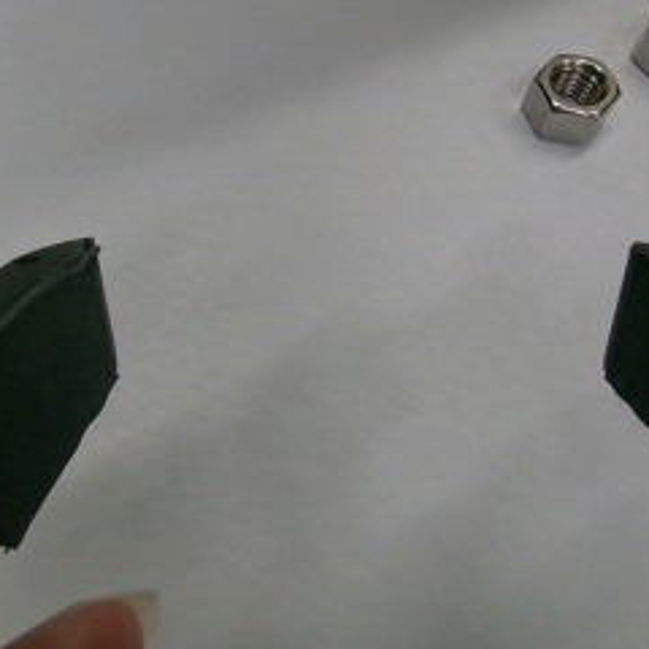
Input: Ignore everything else; how wide is the nut at column 571, row 95? (in cm)
Output: 2.1 cm
Input: Along the viewing direction, how far away is the nut at column 571, row 95?
(a) 11.1 cm (b) 16.2 cm (c) 23.8 cm (d) 34.9 cm
Output: b
